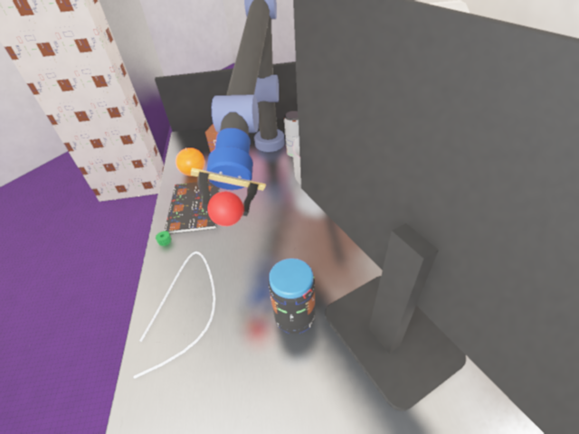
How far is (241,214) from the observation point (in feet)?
1.83

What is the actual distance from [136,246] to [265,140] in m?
1.18

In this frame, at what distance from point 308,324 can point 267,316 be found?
0.298 feet

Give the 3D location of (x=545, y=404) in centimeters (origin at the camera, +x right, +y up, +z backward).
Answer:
(27.6, -20.2, -35.7)

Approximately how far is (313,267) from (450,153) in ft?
1.50

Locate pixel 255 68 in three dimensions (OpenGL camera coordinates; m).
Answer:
(-0.077, 0.336, -0.748)

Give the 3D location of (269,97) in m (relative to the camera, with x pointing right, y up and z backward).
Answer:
(-0.059, 0.346, -0.958)

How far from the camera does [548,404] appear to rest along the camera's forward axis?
1.158ft

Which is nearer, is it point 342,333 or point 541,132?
point 541,132

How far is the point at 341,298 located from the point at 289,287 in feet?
0.56

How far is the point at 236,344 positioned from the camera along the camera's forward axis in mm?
624

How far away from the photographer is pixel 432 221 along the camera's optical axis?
1.301 feet

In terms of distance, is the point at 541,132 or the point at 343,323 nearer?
the point at 541,132

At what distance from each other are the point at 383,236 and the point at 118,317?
4.814 feet

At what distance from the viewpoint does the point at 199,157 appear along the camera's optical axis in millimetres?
974

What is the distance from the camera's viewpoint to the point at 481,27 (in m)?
0.26

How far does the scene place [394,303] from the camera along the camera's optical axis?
499mm

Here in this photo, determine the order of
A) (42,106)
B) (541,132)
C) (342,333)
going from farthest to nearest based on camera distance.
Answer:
1. (42,106)
2. (342,333)
3. (541,132)

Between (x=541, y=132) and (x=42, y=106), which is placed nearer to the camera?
(x=541, y=132)

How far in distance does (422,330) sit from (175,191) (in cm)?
72.3

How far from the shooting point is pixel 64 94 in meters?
1.67

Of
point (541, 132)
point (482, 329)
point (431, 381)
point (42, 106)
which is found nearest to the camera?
point (541, 132)

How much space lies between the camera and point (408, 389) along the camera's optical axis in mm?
544
